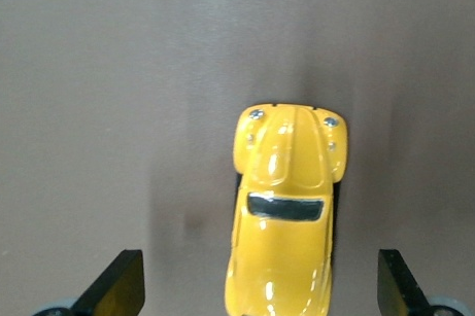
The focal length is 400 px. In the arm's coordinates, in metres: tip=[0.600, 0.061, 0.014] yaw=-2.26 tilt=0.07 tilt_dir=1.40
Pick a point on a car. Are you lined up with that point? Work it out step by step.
Car: at (283, 218)
Where the gripper would land: (261, 259)
Gap right in the picture ≈ 0.011 m
Gap up in the picture ≈ 0.022 m
Picture right, in the arm's axes = (cos(yaw), sin(yaw)) = (cos(-2.26), sin(-2.26)) = (-0.636, -0.772)
Picture up, in the arm's axes = (-sin(yaw), cos(yaw)) = (0.772, -0.636)
Move = gap right × picture right + gap up × picture up = 0.011 × (-0.636, -0.772) + 0.022 × (0.772, -0.636) = (0.010, -0.022) m
Goal = tip + move = (0.600, 0.061) + (0.010, -0.022) = (0.610, 0.039) m
Distance to move = √(0.010² + (-0.022)²) = 0.024 m
Lined up (within 0.02 m)? 0.024 ≥ 0.02, so no
